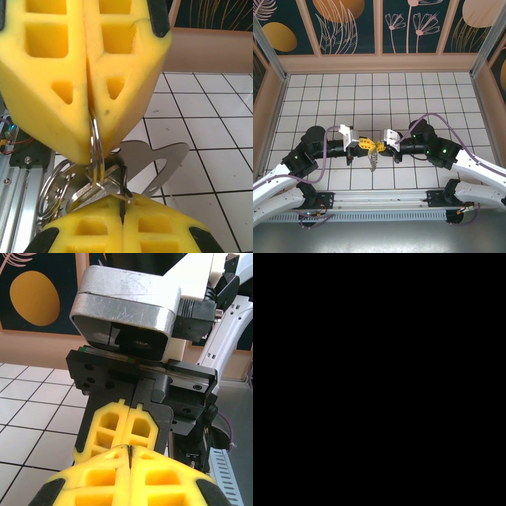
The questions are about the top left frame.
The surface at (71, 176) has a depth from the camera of 3.8 inches.
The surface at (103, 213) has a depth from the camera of 2.8 inches.
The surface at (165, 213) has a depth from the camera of 2.8 inches.
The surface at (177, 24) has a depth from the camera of 25.1 inches.
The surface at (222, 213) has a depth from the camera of 14.3 inches.
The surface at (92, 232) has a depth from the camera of 2.8 inches.
